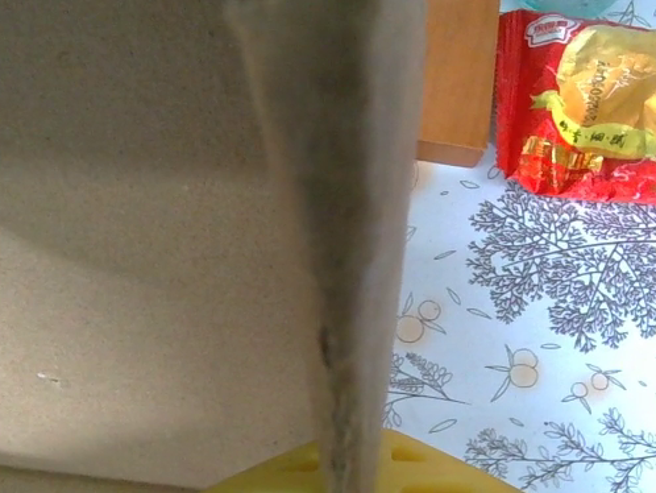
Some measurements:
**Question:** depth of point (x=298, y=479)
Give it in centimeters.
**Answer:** Approximately 7.3 cm.

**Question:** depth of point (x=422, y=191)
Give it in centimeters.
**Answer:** Approximately 21.2 cm.

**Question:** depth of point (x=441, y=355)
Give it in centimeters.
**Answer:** Approximately 19.7 cm.

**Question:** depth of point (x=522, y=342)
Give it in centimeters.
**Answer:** Approximately 19.8 cm.

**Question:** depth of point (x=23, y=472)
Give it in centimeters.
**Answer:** Approximately 17.6 cm.

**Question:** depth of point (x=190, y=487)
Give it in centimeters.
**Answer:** Approximately 17.4 cm.

